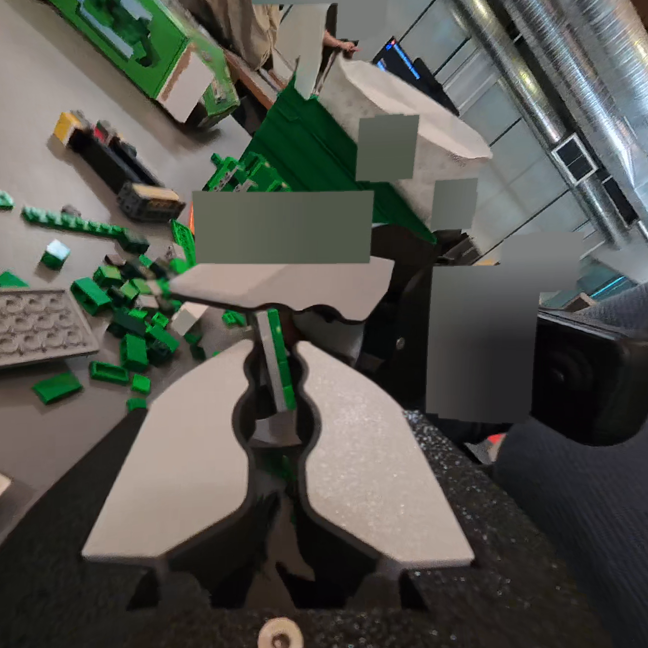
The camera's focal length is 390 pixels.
Find the distance between the surface at <577, 560> and the camera. Answer in cm.

about 22.8cm

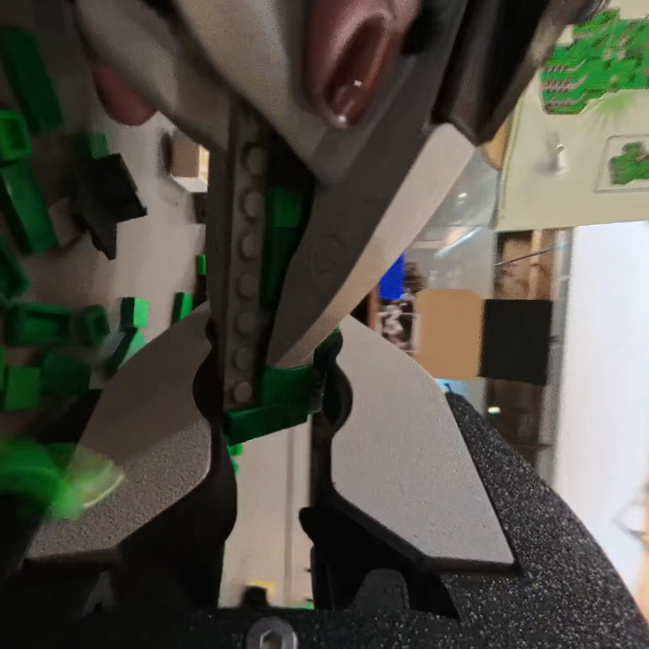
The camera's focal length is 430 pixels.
Find the distance between the surface at <269, 269> and the camera. Answer in cm.

about 9.1cm

